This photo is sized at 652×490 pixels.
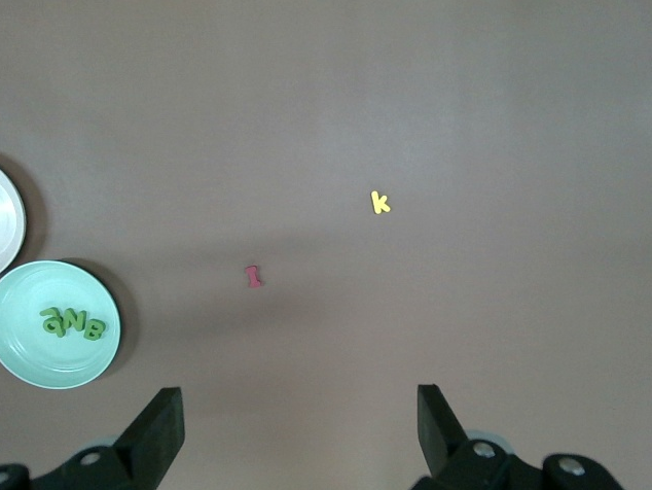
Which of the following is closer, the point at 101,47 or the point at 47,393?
the point at 101,47

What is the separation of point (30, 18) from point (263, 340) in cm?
56.4

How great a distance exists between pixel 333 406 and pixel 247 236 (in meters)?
0.304

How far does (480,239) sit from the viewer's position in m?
0.598

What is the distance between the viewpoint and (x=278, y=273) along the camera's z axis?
0.604 metres

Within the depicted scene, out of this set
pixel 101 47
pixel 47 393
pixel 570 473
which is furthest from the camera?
pixel 47 393

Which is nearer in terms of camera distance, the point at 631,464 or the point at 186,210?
the point at 186,210

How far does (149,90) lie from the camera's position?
567 mm

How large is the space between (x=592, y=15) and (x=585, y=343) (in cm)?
48.3

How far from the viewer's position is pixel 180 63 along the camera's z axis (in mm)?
562

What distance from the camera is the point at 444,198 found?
59.0 centimetres

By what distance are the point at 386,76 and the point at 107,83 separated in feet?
1.306

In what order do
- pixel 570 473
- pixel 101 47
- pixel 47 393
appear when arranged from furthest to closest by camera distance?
pixel 47 393 > pixel 101 47 > pixel 570 473

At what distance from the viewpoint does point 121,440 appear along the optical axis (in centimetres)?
11.5

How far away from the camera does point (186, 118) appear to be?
0.573 m

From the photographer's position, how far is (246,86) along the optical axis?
56.7 centimetres

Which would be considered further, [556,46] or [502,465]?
[556,46]

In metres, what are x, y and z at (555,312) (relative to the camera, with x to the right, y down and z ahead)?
(0.359, 0.105, 0.615)

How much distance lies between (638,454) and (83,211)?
96.4 centimetres

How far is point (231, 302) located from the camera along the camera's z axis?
610 mm

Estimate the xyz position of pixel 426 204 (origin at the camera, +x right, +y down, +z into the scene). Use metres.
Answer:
(0.149, -0.060, 0.591)

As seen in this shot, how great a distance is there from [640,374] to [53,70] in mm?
1003

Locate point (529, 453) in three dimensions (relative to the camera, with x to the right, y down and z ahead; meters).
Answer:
(0.336, 0.345, 0.650)
